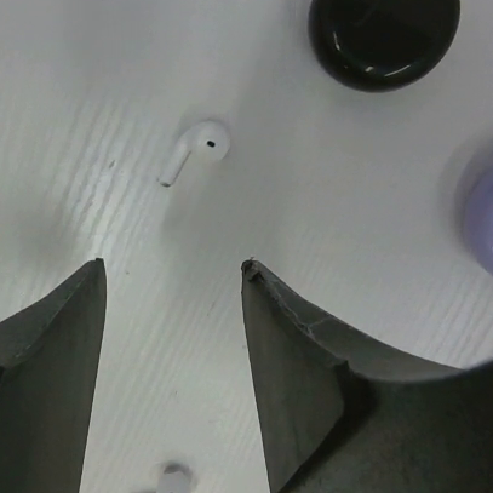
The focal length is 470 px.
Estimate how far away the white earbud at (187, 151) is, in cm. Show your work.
True size ≈ 2.8 cm
Edge pixels: (164, 164), (227, 131)
Size in pixels = √((227 - 164)² + (164 - 131)²) = 71 px
Depth = focal length × true size / size in pixels = 470 × 2.8 / 71 = 18.5 cm
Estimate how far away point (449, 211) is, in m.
0.182
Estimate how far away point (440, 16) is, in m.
0.156
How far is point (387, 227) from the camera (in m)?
0.185
